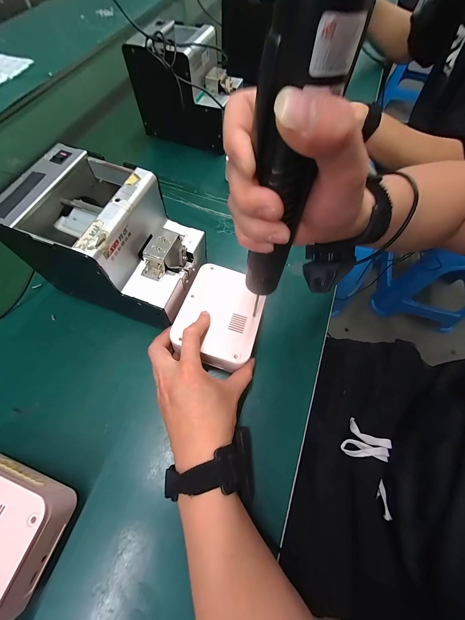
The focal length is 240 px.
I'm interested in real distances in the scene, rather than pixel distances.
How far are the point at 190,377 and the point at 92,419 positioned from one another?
6.01 inches

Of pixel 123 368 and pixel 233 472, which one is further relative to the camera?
pixel 123 368

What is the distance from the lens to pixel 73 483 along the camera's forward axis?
0.250 metres

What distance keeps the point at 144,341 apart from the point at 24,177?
0.711ft

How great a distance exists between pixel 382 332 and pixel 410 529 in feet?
3.345

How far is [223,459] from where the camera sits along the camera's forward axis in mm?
208

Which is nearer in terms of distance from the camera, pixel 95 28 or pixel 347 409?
pixel 347 409

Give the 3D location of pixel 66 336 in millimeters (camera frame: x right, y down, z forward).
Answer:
(-229, 38, 324)

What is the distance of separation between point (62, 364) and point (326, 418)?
1.436 ft

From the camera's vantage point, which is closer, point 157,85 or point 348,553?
point 348,553

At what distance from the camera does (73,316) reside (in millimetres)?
335

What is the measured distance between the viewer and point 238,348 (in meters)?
0.277

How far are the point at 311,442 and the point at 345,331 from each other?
841 millimetres

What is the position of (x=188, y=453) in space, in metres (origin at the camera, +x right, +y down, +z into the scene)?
(-0.040, 0.130, 0.211)

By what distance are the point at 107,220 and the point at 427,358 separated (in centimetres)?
138.1

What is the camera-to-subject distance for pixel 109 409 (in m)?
0.286

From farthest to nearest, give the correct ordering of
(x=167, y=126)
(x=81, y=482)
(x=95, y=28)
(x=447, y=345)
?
1. (x=447, y=345)
2. (x=95, y=28)
3. (x=167, y=126)
4. (x=81, y=482)

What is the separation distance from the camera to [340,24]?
0.298 feet

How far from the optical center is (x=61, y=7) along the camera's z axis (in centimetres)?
81.4

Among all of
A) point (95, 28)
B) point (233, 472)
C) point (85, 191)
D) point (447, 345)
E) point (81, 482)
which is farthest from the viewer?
point (447, 345)

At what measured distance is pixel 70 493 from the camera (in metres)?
0.232

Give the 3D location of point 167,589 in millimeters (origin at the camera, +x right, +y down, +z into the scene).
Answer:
(-63, 271, 224)

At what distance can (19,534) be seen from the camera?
187mm
